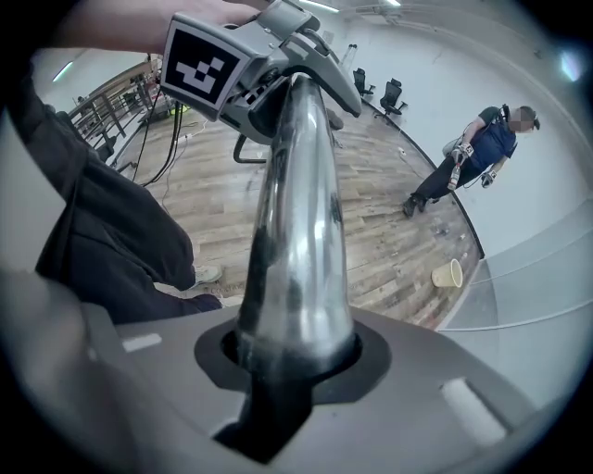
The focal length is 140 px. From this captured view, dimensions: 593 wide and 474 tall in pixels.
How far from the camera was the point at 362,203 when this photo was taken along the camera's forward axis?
1.246m

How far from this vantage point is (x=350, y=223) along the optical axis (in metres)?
1.121

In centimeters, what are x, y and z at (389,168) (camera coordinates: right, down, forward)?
(132.4, -89.5, 164.8)

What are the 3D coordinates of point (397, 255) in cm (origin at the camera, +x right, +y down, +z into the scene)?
(91.5, 20.5, 107.7)

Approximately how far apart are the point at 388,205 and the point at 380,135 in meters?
1.895

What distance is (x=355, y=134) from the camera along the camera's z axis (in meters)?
1.890

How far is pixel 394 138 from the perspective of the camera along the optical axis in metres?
2.289

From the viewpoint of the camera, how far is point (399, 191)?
146.9 centimetres

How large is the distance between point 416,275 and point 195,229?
187.7 cm

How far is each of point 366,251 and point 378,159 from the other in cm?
146.6

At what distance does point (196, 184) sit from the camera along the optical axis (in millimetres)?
1033

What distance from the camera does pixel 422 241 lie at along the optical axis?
1.207 metres

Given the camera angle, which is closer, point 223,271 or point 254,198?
point 223,271

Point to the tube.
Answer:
(296, 230)

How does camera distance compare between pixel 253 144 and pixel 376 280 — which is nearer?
pixel 376 280

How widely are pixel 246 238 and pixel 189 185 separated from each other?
29.11 inches

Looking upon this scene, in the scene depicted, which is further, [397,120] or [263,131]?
[397,120]

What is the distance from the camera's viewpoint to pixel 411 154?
85.01 inches
